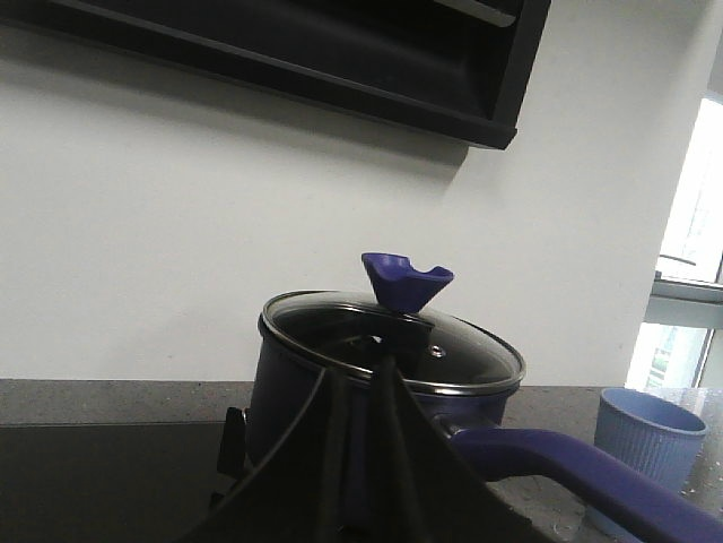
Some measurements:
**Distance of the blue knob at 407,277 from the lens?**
341mm.

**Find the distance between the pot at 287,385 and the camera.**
304mm.

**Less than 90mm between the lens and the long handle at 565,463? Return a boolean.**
False

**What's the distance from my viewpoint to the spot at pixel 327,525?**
64mm.

